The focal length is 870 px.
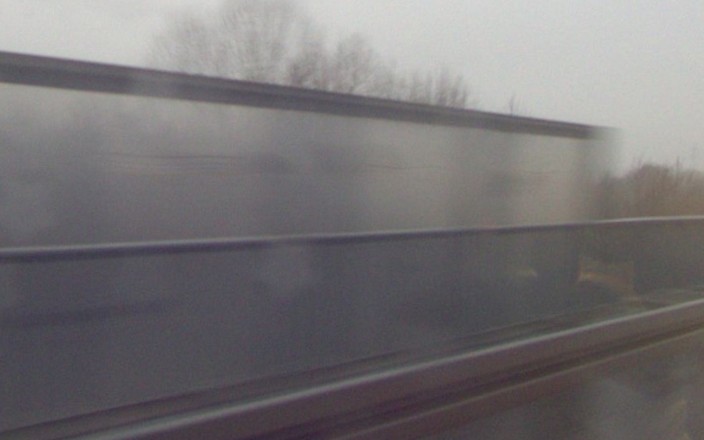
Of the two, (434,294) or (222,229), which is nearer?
(222,229)

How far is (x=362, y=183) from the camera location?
18.2ft

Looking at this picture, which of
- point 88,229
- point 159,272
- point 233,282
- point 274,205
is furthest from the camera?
point 274,205

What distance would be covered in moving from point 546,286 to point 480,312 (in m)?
0.77

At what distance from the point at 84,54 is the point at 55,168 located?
0.54 meters

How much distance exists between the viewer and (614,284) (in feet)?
27.7

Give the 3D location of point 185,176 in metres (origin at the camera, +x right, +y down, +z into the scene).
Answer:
(-0.86, -0.21, 4.44)

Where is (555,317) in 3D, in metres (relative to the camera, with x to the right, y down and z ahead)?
(1.59, 0.75, 7.57)

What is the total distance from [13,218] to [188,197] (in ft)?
3.48

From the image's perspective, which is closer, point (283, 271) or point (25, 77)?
point (25, 77)

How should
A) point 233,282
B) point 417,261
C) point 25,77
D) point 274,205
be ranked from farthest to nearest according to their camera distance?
1. point 417,261
2. point 274,205
3. point 233,282
4. point 25,77

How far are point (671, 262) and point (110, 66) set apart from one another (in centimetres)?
710

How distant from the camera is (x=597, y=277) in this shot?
27.7ft

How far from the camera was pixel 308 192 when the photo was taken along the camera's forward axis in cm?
519

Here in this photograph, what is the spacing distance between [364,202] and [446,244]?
2.93ft

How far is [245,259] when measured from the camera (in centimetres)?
457

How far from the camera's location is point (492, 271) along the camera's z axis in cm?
682

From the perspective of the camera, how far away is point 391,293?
5856 mm

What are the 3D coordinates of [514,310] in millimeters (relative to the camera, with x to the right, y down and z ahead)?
(1185, 647, 6976)

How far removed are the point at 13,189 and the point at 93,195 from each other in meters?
0.47

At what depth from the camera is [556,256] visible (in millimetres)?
7524

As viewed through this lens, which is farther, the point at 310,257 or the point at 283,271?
the point at 310,257

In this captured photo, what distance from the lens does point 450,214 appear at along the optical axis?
259 inches
